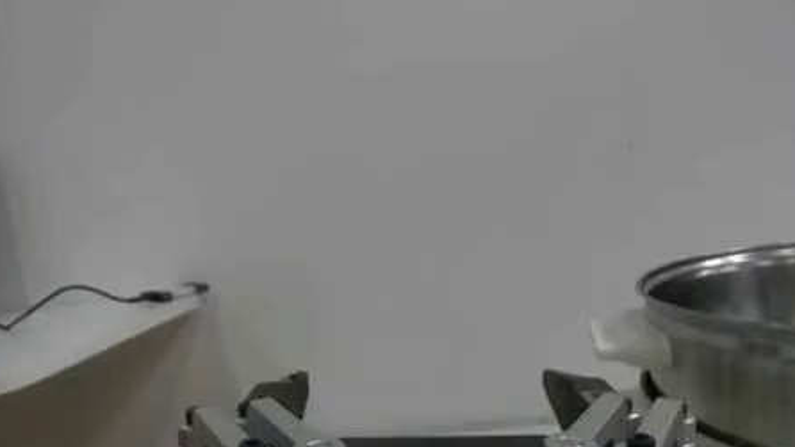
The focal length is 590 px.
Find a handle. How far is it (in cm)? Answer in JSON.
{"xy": [631, 344], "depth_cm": 37.6}
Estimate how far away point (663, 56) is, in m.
0.666
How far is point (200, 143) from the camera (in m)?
0.745
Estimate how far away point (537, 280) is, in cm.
71.1
